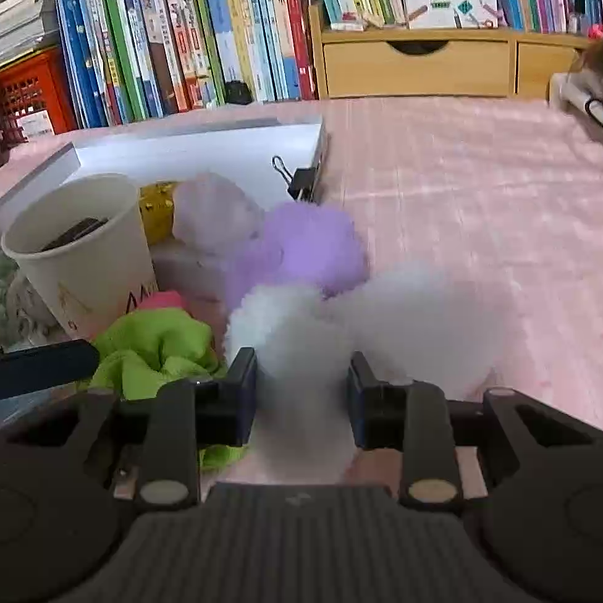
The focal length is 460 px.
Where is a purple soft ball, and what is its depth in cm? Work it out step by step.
Position in the image: (303, 244)
Edge pixels: (226, 261), (361, 241)
Size in the image = sqrt((361 - 226)^2 + (261 - 241)^2) = 136 px
Physical size: about 7.1 cm
Distance = focal length * physical size / size in the image = 460 * 7.1 / 136 = 24.0 cm
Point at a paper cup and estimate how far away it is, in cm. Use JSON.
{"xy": [90, 280], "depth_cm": 19.4}
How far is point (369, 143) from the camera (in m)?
0.440
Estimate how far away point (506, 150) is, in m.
0.393
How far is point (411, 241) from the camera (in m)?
0.301
